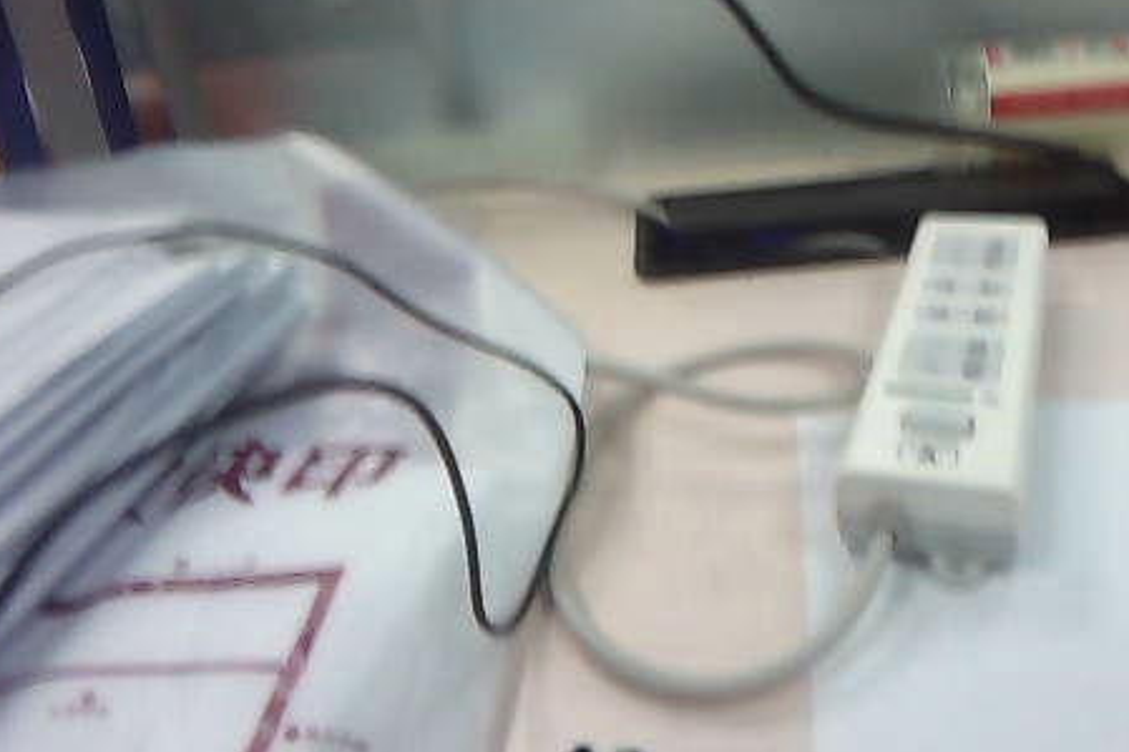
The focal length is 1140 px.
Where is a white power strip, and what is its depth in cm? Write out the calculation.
Position in the image: (934, 466)
Edges: (865, 385), (1033, 402)
Size in pixels = √((1033 − 865)² + (402 − 385)²) = 169 px
Physical size ≈ 5.5 cm
Distance from the camera = focal length × physical size / size in pixels = 1140 × 5.5 / 169 = 37.1 cm
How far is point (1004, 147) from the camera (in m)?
0.617
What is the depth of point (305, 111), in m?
0.663
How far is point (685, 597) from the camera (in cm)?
35.6
